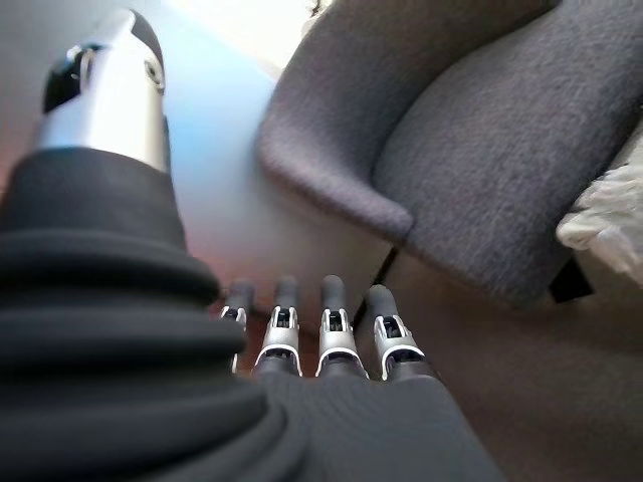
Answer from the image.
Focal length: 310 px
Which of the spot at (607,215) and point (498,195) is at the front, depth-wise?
The spot at (607,215).
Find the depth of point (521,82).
Around 49.6 centimeters.
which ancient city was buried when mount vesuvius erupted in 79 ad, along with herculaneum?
pompeii
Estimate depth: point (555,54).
Around 46.1 centimeters.
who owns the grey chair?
i can't tell who owns the chair from a photo.
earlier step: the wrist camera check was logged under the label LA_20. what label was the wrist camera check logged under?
it was logged under the label LA_20.
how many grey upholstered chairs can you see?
there's one grey upholstered chair.
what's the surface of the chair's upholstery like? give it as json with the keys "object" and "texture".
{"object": "chair", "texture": "woven, flecked fabric"}
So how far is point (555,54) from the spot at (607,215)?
Around 25.4 centimeters.
